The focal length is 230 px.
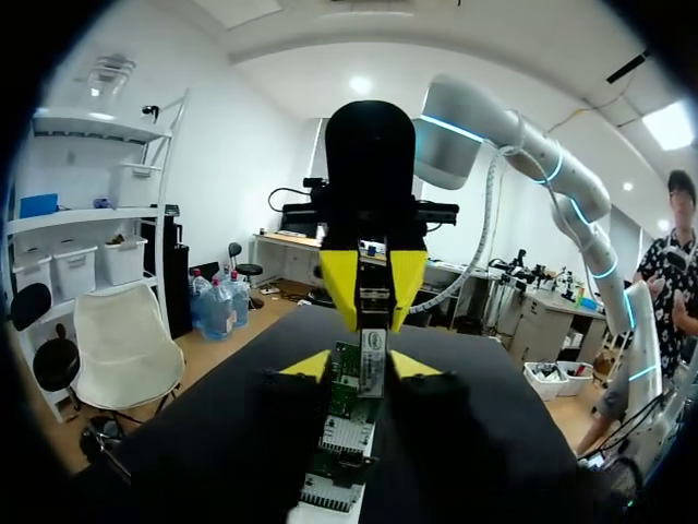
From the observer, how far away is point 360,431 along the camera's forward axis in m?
0.19

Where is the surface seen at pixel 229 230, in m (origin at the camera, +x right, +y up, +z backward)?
(-1.471, 0.408, -2.283)

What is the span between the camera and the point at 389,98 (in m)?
2.15

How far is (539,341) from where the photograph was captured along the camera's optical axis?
1403mm

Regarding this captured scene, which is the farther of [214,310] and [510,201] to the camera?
[510,201]

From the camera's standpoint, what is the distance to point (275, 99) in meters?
2.25

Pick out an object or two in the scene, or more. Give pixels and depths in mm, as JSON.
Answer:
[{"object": "small silver module", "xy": [373, 352], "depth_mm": 102}]

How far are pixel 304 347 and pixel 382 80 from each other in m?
2.50

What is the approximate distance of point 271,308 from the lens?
7.900 feet

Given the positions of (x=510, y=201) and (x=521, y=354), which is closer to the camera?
(x=521, y=354)

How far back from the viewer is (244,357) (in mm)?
398

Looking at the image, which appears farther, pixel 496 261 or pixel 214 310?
pixel 496 261

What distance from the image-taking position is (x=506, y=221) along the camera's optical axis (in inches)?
103.47

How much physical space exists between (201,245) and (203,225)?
19.9 cm

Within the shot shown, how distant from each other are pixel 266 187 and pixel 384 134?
301.7 cm

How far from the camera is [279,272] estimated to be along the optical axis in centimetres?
344.9

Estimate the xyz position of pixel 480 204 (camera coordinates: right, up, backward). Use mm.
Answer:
(1620, 833, -2691)

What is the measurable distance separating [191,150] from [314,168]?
6.380ft
